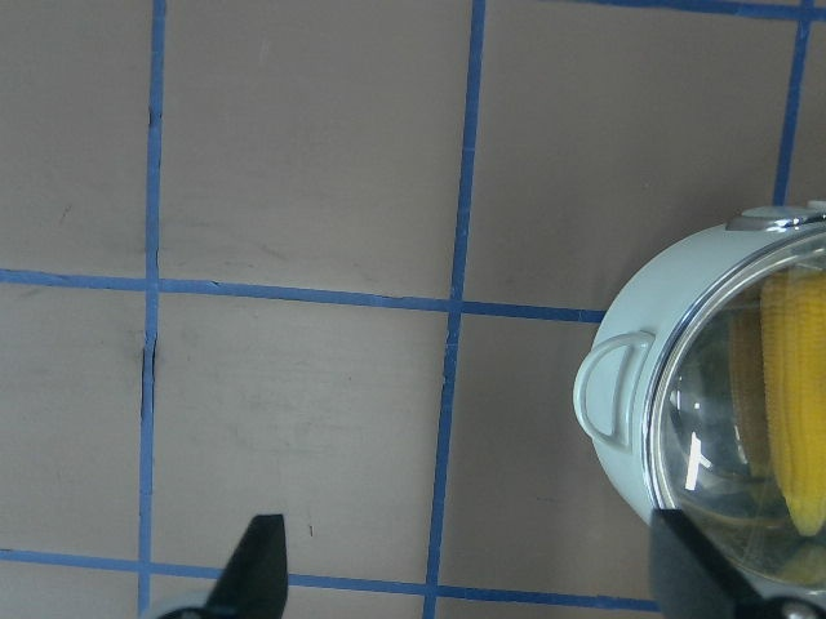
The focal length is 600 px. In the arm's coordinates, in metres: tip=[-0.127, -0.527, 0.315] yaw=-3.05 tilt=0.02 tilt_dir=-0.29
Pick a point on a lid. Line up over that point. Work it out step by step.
Lid: pixel (736, 439)
Where the gripper would land: (441, 345)
Offset right in the image ≈ 0.211 m
Offset up in the image ≈ -0.062 m
Image right, in the arm's axes = (cos(yaw), sin(yaw)) = (cos(-3.05), sin(-3.05)) = (-0.996, -0.091)
Image up, in the arm's axes = (-sin(yaw), cos(yaw)) = (0.091, -0.996)
Move = offset right × image right + offset up × image up = 0.211 × (-0.996, -0.091) + (-0.062) × (0.091, -0.996) = (-0.216, 0.043) m
Goal = tip + move = (-0.127, -0.527) + (-0.216, 0.043) = (-0.343, -0.484) m
Distance to move = √((-0.216)² + 0.043²) = 0.220 m
Lined up to begin with (within 0.02 m)? 0.220 ≥ 0.02, so no
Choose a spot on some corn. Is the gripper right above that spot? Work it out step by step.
Corn: pixel (793, 299)
Where the gripper would land: (441, 345)
Offset right in the image ≈ 0.222 m
Offset up in the image ≈ 0.042 m
Image right, in the arm's axes = (cos(yaw), sin(yaw)) = (cos(-3.05), sin(-3.05)) = (-0.996, -0.091)
Image up, in the arm's axes = (-sin(yaw), cos(yaw)) = (0.091, -0.996)
Move = offset right × image right + offset up × image up = 0.222 × (-0.996, -0.091) + 0.042 × (0.091, -0.996) = (-0.217, -0.062) m
Goal = tip + move = (-0.127, -0.527) + (-0.217, -0.062) = (-0.344, -0.589) m
Distance to move = √((-0.217)² + (-0.062)²) = 0.226 m
Lined up (within 0.02 m)? 0.226 ≥ 0.02, so no
